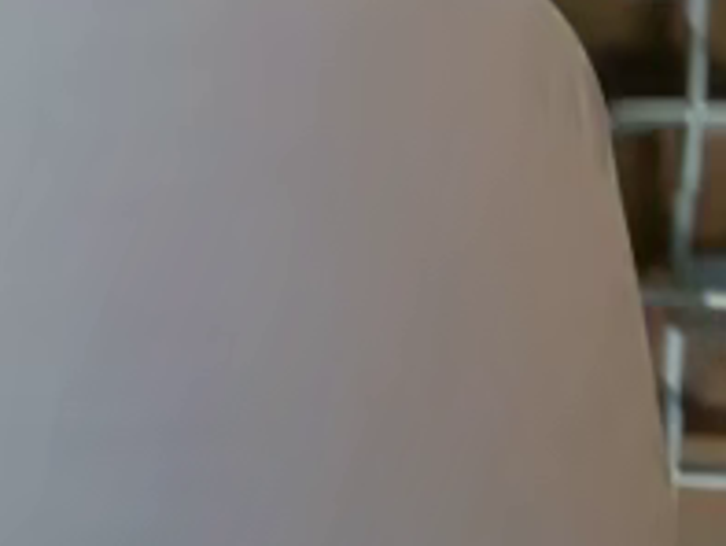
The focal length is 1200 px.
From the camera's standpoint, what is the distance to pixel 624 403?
0.089 meters

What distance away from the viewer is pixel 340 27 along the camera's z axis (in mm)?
88

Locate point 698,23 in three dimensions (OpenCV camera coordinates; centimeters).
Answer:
(6.9, -5.2, 25.6)

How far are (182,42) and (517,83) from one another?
2.6 cm

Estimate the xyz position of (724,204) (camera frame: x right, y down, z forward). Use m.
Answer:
(0.079, -0.015, 0.270)

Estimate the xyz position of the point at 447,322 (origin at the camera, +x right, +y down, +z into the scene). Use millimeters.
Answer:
(5, 3, 80)

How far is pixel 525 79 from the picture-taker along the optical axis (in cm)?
9.6

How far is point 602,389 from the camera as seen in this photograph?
87 millimetres

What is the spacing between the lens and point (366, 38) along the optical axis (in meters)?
0.089

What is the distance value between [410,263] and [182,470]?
2.1 centimetres

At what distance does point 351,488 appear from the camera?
73 millimetres

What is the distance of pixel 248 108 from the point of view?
0.084 m

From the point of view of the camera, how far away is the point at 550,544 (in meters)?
0.078

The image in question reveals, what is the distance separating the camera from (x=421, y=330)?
0.259 feet
